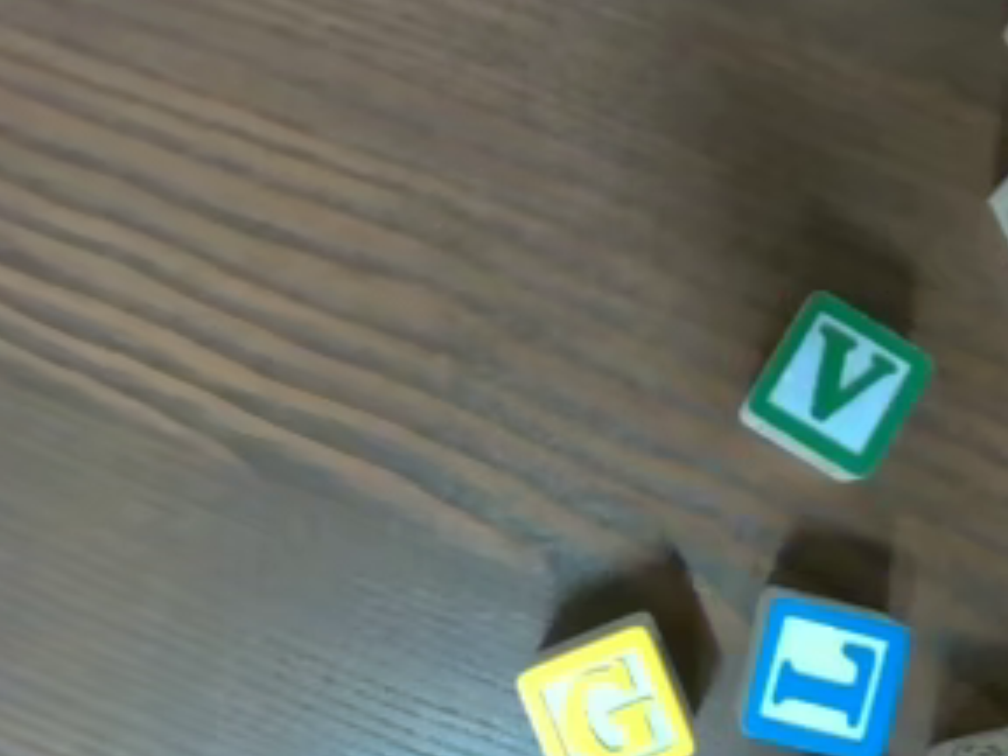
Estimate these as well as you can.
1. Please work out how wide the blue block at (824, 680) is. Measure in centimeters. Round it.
The blue block at (824, 680): about 3cm.
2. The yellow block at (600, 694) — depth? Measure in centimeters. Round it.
Estimated at 24cm.
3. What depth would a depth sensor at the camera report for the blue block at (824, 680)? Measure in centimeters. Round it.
Its depth is about 24cm.
